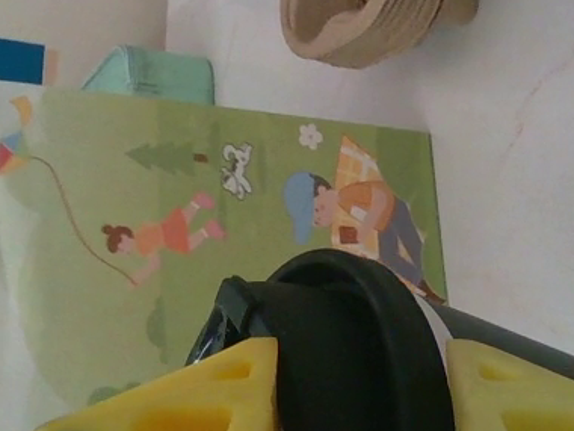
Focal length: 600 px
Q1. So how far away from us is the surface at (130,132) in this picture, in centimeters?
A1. 25.8 centimeters

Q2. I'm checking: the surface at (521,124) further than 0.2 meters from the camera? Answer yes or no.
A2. yes

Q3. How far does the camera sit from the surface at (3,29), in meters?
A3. 0.732 meters

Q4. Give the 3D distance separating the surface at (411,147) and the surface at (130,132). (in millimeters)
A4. 158 millimeters

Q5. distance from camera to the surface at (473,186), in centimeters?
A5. 31.2 centimeters

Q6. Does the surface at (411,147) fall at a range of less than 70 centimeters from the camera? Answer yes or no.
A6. yes

